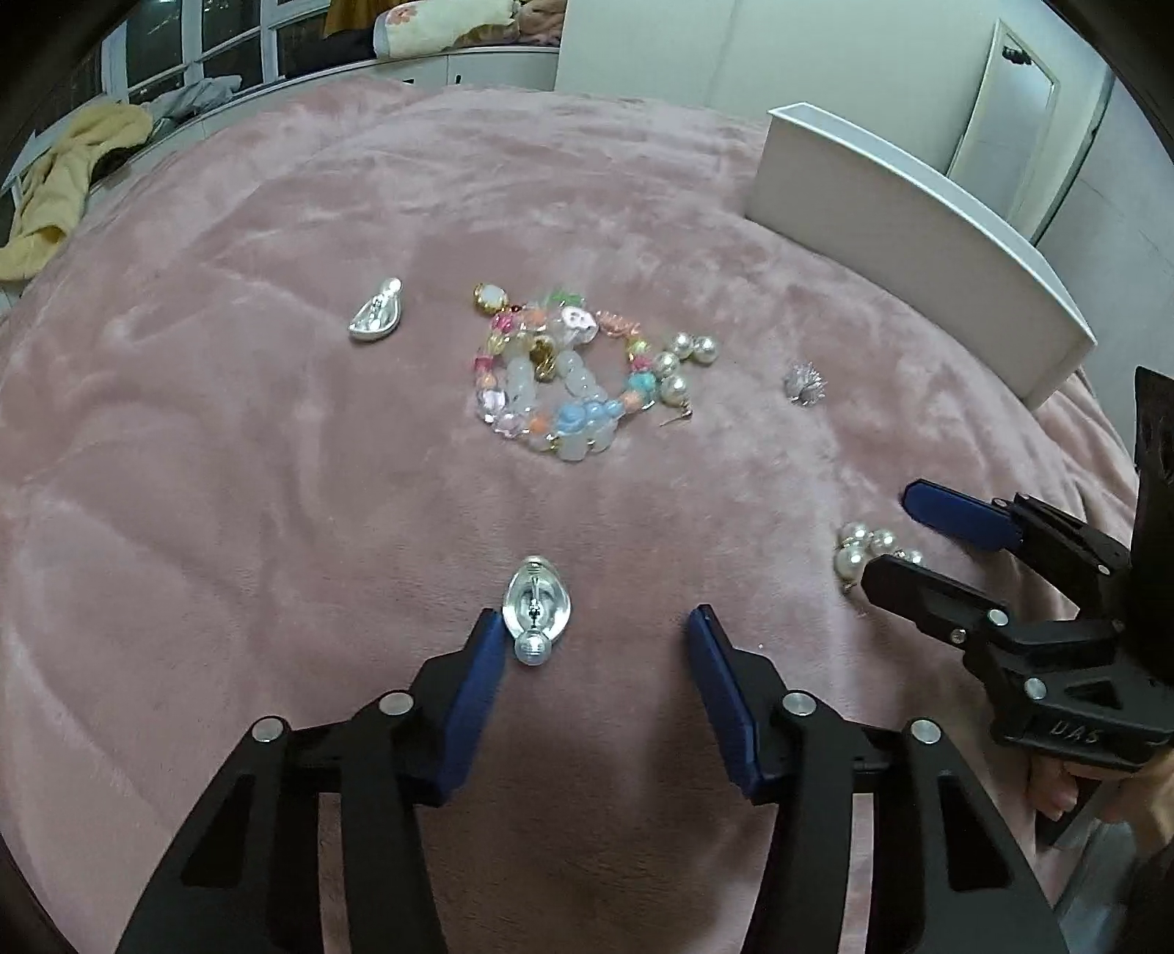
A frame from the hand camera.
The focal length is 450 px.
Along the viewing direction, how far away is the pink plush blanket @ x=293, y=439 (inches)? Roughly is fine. Around 5 in.
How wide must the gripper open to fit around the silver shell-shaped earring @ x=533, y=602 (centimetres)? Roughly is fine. Close to 2 cm.
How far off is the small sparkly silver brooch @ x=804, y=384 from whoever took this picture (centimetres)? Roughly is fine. It's 18 cm away.
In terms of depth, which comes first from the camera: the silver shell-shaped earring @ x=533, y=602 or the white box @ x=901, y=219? The silver shell-shaped earring is closer.
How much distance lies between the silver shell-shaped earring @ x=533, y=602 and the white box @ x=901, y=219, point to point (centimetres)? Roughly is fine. They're about 32 cm apart.
